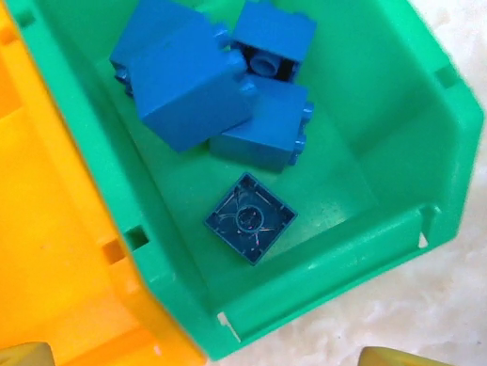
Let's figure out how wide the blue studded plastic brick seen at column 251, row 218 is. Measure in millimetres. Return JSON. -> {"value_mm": 31}
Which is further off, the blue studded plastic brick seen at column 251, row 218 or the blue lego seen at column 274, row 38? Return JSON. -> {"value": "blue studded plastic brick"}
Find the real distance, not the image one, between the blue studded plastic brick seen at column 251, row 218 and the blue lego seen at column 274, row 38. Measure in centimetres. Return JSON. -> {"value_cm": 7.7}
